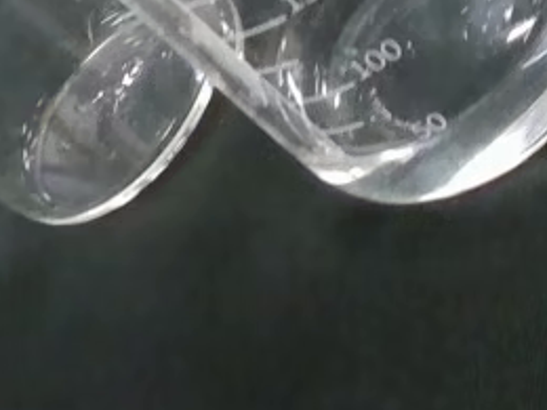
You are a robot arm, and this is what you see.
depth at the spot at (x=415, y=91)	20.0 cm
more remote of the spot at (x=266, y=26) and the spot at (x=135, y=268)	the spot at (x=135, y=268)
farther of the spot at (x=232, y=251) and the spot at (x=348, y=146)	the spot at (x=232, y=251)
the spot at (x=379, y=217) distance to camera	22.2 cm
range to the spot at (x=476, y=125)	20.6 cm
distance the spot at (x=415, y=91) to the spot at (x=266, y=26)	2.7 cm
